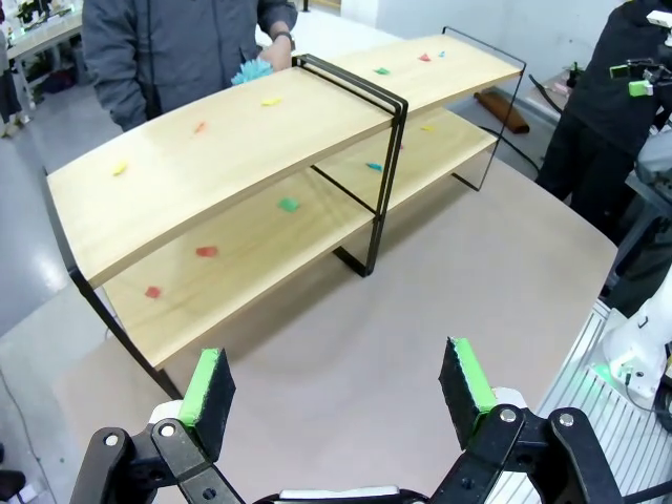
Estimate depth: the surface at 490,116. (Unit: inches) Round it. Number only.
101
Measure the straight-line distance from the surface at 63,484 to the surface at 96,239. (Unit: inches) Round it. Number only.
55
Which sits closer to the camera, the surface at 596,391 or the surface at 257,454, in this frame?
surface at 257,454
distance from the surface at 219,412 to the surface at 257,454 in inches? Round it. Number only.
18
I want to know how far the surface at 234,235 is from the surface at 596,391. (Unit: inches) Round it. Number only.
34
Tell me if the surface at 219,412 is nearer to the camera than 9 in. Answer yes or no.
Yes.
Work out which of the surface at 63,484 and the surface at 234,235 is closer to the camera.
surface at 234,235
